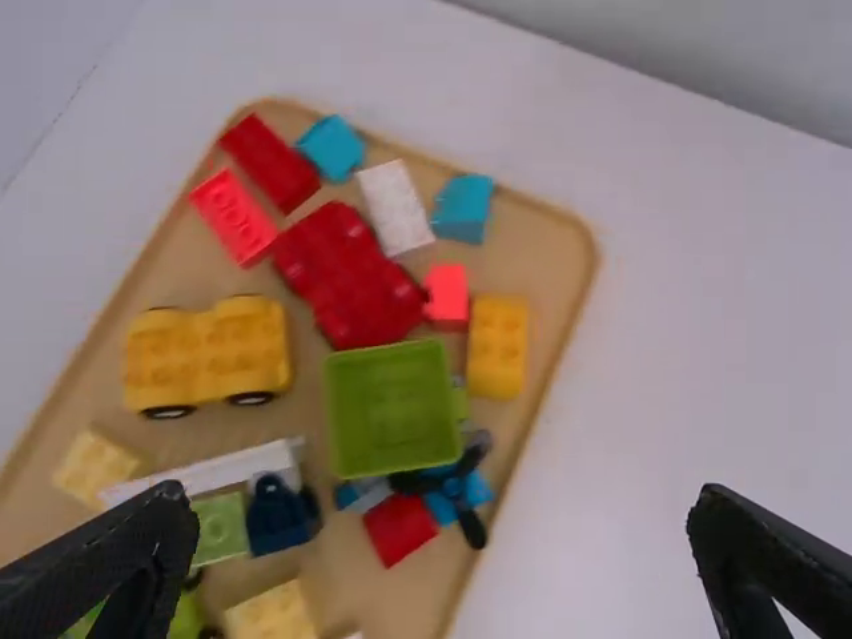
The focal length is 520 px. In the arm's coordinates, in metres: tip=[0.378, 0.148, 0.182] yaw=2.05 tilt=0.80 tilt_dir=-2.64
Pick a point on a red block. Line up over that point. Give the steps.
Red block: pixel (222, 200)
Going straight down, the gripper lands at: (450, 509)
Gap right in the image ~ -0.143 m
Gap up in the image ~ 0.187 m
Image right, in the arm's axes = (cos(yaw), sin(yaw)) = (cos(2.05), sin(2.05)) = (-0.461, 0.887)
Image up, in the arm's axes = (-sin(yaw), cos(yaw)) = (-0.887, -0.461)
Move = gap right * image right + gap up * image up = -0.143 * (-0.461, 0.887) + 0.187 * (-0.887, -0.461) = (-0.100, -0.213) m
New position = tip + move = (0.378, 0.148) + (-0.100, -0.213) = (0.278, -0.065) m
Length of the move = sqrt((-0.100)**2 + (-0.213)**2) = 0.235 m
Lined up already (within 0.02 m)? 0.235 >= 0.02, so no
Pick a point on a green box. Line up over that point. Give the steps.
Green box: pixel (389, 393)
Going straight down, the gripper lands at: (450, 509)
Gap right in the image ~ -0.033 m
Gap up in the image ~ 0.061 m
Image right, in the arm's axes = (cos(yaw), sin(yaw)) = (cos(2.05), sin(2.05)) = (-0.461, 0.887)
Image up, in the arm's axes = (-sin(yaw), cos(yaw)) = (-0.887, -0.461)
Move = gap right * image right + gap up * image up = -0.033 * (-0.461, 0.887) + 0.061 * (-0.887, -0.461) = (-0.039, -0.057) m
New position = tip + move = (0.378, 0.148) + (-0.039, -0.057) = (0.339, 0.091) m
Length of the move = sqrt((-0.039)**2 + (-0.057)**2) = 0.069 m
Lined up already (within 0.02 m)? 0.069 >= 0.02, so no
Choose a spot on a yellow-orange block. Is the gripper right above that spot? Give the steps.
Yellow-orange block: pixel (498, 338)
Going straight down, the gripper lands at: (450, 509)
Gap right in the image ~ 0.028 m
Gap up in the image ~ 0.093 m
Image right, in the arm's axes = (cos(yaw), sin(yaw)) = (cos(2.05), sin(2.05)) = (-0.461, 0.887)
Image up, in the arm's axes = (-sin(yaw), cos(yaw)) = (-0.887, -0.461)
Move = gap right * image right + gap up * image up = 0.028 * (-0.461, 0.887) + 0.093 * (-0.887, -0.461) = (-0.095, -0.018) m
New position = tip + move = (0.378, 0.148) + (-0.095, -0.018) = (0.283, 0.130) m
Length of the move = sqrt((-0.095)**2 + (-0.018)**2) = 0.097 m
Lined up (within 0.02 m)? 0.097 >= 0.02, so no
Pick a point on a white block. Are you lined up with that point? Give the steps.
White block: pixel (397, 213)
Going straight down, the gripper lands at: (450, 509)
Gap right in the image ~ -0.031 m
Gap up in the image ~ 0.178 m
Image right, in the arm's axes = (cos(yaw), sin(yaw)) = (cos(2.05), sin(2.05)) = (-0.461, 0.887)
Image up, in the arm's axes = (-sin(yaw), cos(yaw)) = (-0.887, -0.461)
Move = gap right * image right + gap up * image up = -0.031 * (-0.461, 0.887) + 0.178 * (-0.887, -0.461) = (-0.144, -0.110) m
New position = tip + move = (0.378, 0.148) + (-0.144, -0.110) = (0.234, 0.038) m
Length of the move = sqrt((-0.144)**2 + (-0.110)**2) = 0.181 m
Lined up (within 0.02 m)? 0.181 >= 0.02, so no
